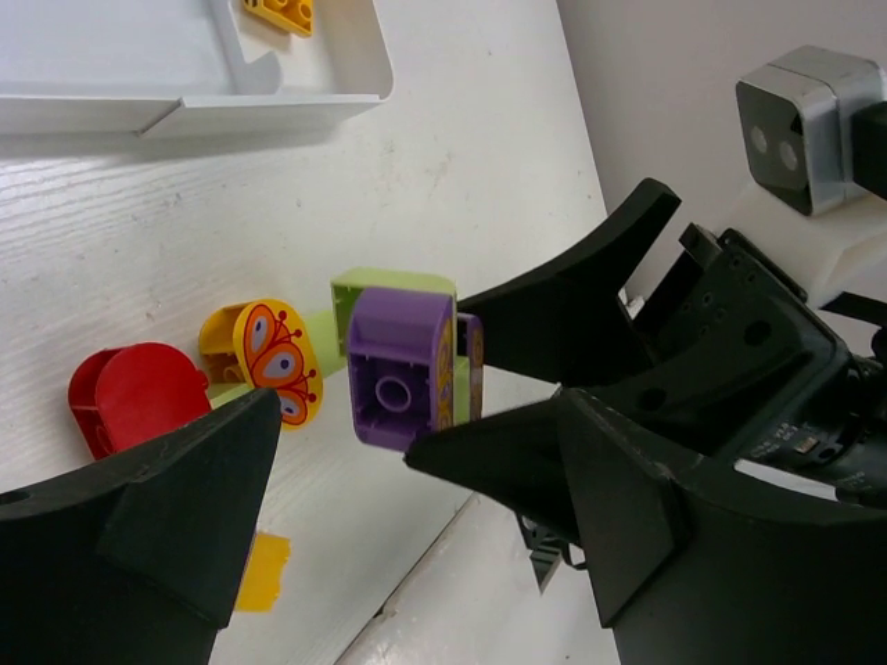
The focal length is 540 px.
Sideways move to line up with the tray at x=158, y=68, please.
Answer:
Around 12.3 centimetres left.
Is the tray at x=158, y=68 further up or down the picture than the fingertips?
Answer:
The tray at x=158, y=68 is further up in the picture.
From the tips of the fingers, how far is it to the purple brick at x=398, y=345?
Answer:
The gap is 3.1 centimetres.
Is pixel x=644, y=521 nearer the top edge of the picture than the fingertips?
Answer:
No.
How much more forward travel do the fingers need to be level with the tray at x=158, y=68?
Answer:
Roughly 16.5 centimetres ahead of the tips.
